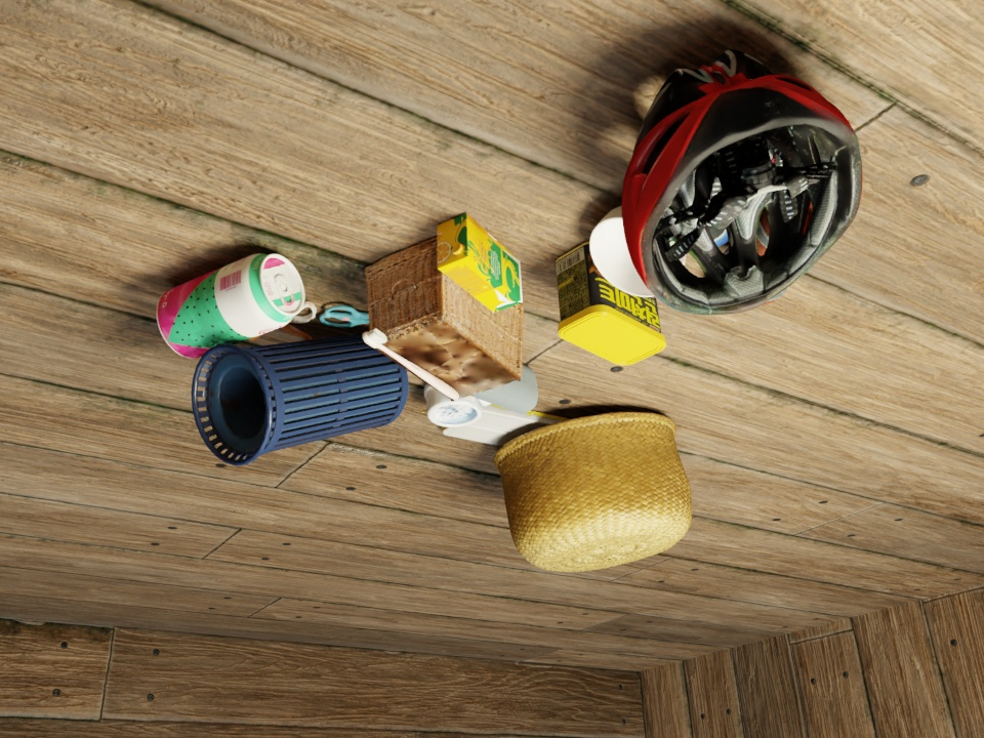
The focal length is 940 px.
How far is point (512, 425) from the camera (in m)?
1.52
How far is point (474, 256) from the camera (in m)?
1.04
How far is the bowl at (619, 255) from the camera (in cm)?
102.8
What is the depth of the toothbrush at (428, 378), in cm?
108.9
